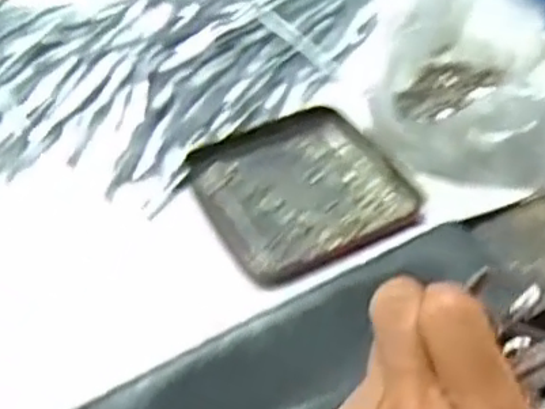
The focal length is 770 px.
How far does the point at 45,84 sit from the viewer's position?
0.47 metres

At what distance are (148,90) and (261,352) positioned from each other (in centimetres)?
19.6

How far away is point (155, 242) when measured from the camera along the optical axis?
1.274ft

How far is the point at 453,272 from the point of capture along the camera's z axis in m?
0.36

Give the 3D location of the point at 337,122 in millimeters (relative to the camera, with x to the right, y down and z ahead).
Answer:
(36, -45, 428)

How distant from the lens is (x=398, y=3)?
0.53 m

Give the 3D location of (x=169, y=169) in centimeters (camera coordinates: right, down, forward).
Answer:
(-5.5, -1.9, 41.5)

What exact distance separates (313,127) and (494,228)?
11.7cm

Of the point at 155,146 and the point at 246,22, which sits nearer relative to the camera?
the point at 155,146

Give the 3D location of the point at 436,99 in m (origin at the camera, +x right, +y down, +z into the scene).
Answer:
(0.095, -0.061, 0.445)

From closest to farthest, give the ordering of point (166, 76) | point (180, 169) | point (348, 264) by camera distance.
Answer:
1. point (348, 264)
2. point (180, 169)
3. point (166, 76)

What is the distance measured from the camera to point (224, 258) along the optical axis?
0.38 m

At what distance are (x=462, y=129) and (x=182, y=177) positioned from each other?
0.15 metres

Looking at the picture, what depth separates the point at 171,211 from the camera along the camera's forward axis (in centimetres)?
39.9

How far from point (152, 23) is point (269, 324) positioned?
255mm

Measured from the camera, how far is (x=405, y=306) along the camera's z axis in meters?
0.22

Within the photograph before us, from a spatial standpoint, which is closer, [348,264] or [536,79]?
[348,264]

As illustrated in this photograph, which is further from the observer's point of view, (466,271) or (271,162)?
(271,162)

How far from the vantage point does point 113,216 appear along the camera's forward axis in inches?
15.71

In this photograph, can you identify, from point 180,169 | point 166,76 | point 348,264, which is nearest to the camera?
point 348,264

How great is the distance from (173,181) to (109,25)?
150 millimetres

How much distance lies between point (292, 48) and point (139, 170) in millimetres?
125

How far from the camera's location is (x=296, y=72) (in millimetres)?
471
